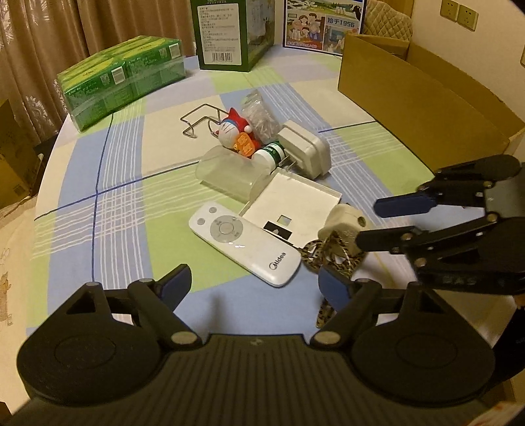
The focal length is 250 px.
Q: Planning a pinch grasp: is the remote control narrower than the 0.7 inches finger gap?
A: No.
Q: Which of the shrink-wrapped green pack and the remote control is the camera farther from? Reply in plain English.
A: From the camera's viewpoint, the farther of the shrink-wrapped green pack and the remote control is the shrink-wrapped green pack.
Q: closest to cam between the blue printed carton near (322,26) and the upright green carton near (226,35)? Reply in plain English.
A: Between the blue printed carton near (322,26) and the upright green carton near (226,35), the one closer to the camera is the upright green carton.
